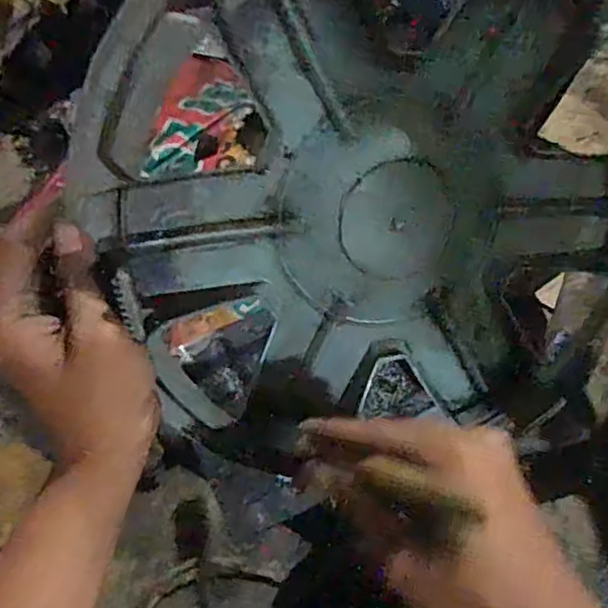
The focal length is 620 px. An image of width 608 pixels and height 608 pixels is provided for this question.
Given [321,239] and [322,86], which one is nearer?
[322,86]

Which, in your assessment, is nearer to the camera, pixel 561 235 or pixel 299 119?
pixel 299 119

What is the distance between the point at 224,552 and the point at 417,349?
53.7cm

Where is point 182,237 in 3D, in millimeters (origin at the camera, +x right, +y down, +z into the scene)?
(-65, -36, 343)

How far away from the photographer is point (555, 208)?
1.314 ft

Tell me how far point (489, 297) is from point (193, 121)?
22.8 cm

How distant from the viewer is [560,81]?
0.360 m

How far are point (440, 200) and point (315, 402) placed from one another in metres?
0.154

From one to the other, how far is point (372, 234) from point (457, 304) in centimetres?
8.4

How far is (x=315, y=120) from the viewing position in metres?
0.344

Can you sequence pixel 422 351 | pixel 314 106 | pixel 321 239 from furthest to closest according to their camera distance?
pixel 422 351
pixel 321 239
pixel 314 106

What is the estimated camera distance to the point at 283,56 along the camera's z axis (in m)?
0.323

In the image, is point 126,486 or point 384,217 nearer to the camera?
point 126,486

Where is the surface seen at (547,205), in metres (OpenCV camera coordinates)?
(0.161, -0.065, 0.400)

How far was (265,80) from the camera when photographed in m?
0.327

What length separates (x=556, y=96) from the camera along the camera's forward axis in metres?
0.365

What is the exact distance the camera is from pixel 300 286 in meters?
0.384

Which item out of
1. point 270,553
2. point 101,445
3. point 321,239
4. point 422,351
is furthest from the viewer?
point 270,553

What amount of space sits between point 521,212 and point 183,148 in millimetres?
220

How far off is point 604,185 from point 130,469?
334 mm

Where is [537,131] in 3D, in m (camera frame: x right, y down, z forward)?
(0.145, -0.107, 0.376)

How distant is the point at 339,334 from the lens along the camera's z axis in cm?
40.4

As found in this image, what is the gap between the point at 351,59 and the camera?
337 millimetres
